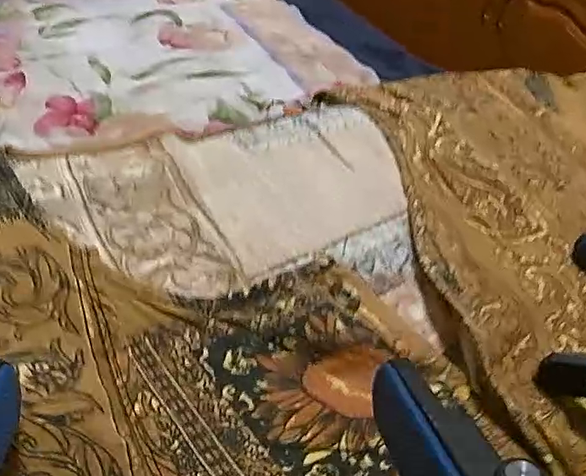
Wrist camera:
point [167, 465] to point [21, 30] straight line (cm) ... 92
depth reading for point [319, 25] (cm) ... 102
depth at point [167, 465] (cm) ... 13
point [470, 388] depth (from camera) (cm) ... 17
